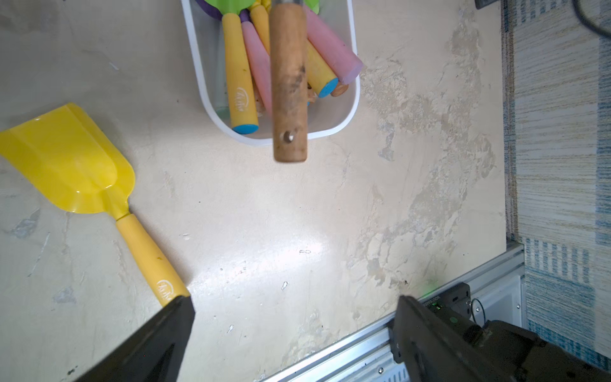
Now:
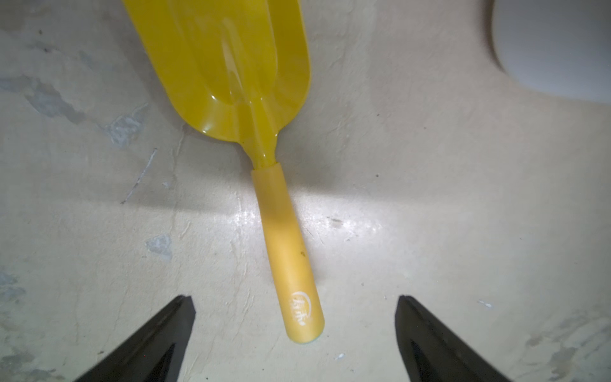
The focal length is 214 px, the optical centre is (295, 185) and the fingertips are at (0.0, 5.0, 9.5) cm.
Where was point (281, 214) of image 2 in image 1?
[138, 240]
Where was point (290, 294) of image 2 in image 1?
[156, 284]
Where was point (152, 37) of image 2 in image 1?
[32, 175]
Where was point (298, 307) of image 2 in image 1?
[163, 289]
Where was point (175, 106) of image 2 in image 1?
[54, 204]
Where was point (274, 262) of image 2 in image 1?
[143, 270]
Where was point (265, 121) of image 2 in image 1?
[118, 195]
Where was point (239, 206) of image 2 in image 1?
[117, 248]
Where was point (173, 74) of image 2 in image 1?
[49, 188]
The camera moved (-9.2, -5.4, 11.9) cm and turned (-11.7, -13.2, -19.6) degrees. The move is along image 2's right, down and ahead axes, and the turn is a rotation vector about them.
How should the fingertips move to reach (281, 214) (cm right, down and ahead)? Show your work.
Match in image 1: (138, 240)
Lens distortion: small
Corrected for the turn = (138, 240) rotated by (11.7, 13.2, 19.6) degrees = (203, 151)
Shift in x = 203 - 281 = -78 px
Pixels from centre = 203 - 295 = -92 px
Depth = (focal length * move right - pixels from centre * move ahead) / shift = (214 * (-9.2) - (-92) * 11.9) / (-78) = (-1968.8 - (-1094.8)) / (-78) = -874 / (-78) = 11.2 cm
Right of the camera = (x - centre x) * depth / focal length = (281 - 295) * 11.2 / 214 = -0.7 cm
Down from the camera = (y - centre y) * depth / focal length = (214 - 185) * 11.2 / 214 = 1.5 cm
Offset = (right, down, depth) - fingertips = (-0.7, 1.5, 11.2) - (0.0, 5.0, 9.5) = (-0.7, -3.5, 1.7) cm
Between the fingers? no
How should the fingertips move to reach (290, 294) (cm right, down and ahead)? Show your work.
Match in image 1: (156, 284)
Lens distortion: small
Corrected for the turn = (156, 284) rotated by (11.7, 13.2, 19.6) degrees = (208, 192)
Shift in y = 192 - 294 = -102 px
Pixels from centre = 192 - 185 = 7 px
Depth = (focal length * move down - pixels from centre * move ahead) / shift = (214 * (-5.4) - 7 * 11.9) / (-102) = (-1155.6 - 83.3) / (-102) = -1238.9 / (-102) = 12.1 cm
Right of the camera: about -0.3 cm
Down from the camera: about 5.8 cm
Offset = (right, down, depth) - fingertips = (-0.3, 5.8, 12.1) - (0.0, 5.0, 9.5) = (-0.3, 0.8, 2.6) cm
Between the fingers? no
